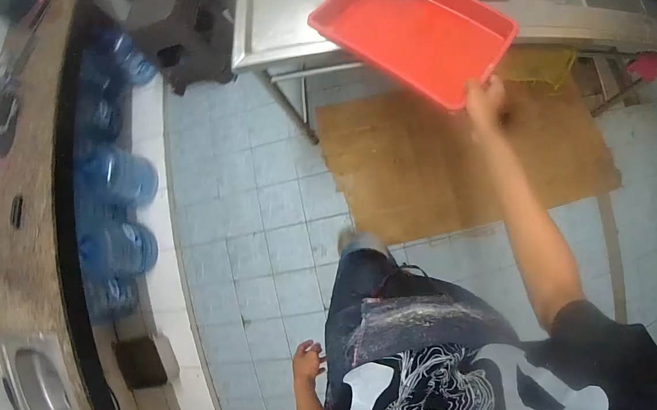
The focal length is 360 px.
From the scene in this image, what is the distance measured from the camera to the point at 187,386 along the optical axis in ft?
5.103

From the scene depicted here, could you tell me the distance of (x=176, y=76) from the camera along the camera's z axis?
1743mm

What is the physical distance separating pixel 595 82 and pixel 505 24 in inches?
48.96

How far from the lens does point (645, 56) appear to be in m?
0.805

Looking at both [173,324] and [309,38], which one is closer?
[309,38]

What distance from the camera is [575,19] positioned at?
2.264 feet

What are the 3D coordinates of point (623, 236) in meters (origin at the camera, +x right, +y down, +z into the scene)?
(1.481, 0.191, 1.331)

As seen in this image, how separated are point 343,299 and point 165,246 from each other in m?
1.223

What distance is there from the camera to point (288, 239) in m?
1.624

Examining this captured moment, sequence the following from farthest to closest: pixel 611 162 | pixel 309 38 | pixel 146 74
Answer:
1. pixel 146 74
2. pixel 611 162
3. pixel 309 38

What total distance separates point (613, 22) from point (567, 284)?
2.666 feet

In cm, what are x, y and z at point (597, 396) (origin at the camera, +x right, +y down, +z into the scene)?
(20.8, 15.8, 18.9)

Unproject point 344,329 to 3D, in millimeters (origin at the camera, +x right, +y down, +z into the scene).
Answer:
(25, 218, 595)

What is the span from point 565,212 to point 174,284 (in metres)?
1.983

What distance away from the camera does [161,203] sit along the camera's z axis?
1.673 meters

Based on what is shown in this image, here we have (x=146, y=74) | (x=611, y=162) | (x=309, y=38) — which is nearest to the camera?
(x=309, y=38)

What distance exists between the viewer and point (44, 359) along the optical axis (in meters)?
0.850

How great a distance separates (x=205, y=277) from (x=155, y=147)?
2.434 feet

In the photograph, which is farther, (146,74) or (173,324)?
(146,74)

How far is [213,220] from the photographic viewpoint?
1.679 m

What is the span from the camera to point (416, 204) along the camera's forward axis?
1.618 metres

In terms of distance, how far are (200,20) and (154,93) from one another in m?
0.496
